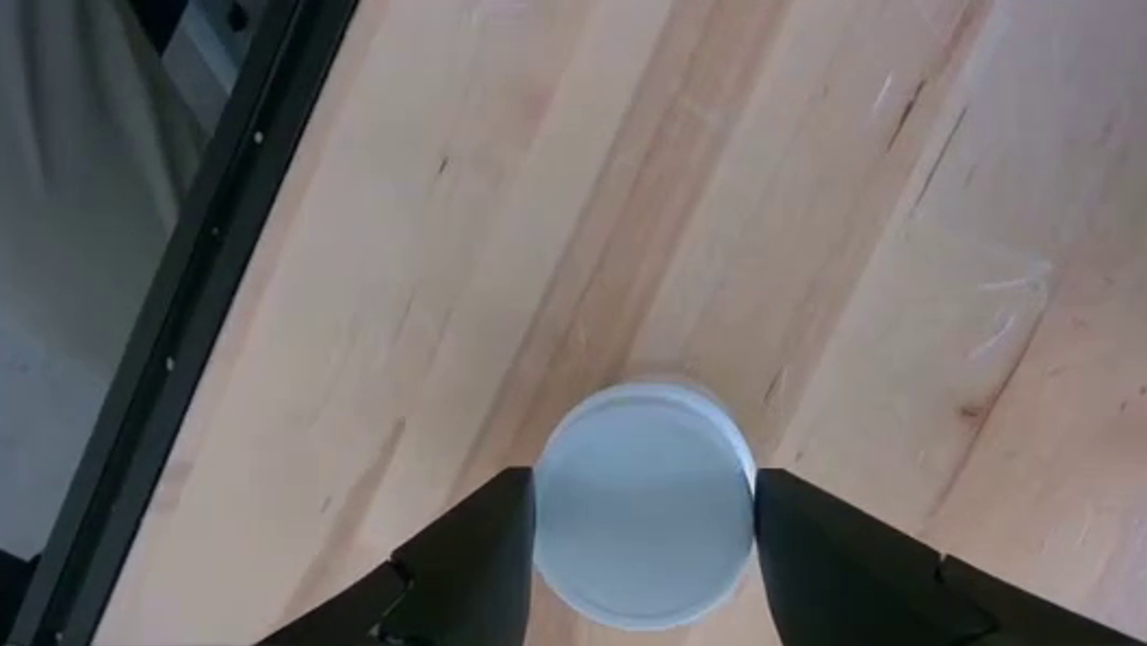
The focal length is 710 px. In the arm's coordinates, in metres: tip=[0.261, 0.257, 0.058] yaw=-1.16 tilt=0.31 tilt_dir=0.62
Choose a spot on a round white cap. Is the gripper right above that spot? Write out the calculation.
Round white cap: at (551, 521)
Spot straight below the gripper: (658, 506)
Error right in the picture: about -0.016 m
Error up in the picture: about -0.003 m
Picture right, in the arm's axes = (cos(yaw), sin(yaw)) = (cos(-1.16), sin(-1.16)) = (0.399, -0.917)
Picture up, in the arm's axes = (-sin(yaw), cos(yaw)) = (0.917, 0.399)
Move = error right * picture right + error up * picture up = -0.016 * (0.399, -0.917) + (-0.003) * (0.917, 0.399) = (-0.009, 0.013) m
New position = tip + move = (0.261, 0.257) + (-0.009, 0.013) = (0.252, 0.270) m
Distance to move = sqrt((-0.009)^2 + 0.013^2) = 0.016 m
Lined up (within 0.02 m)? 0.016 < 0.02, so yes
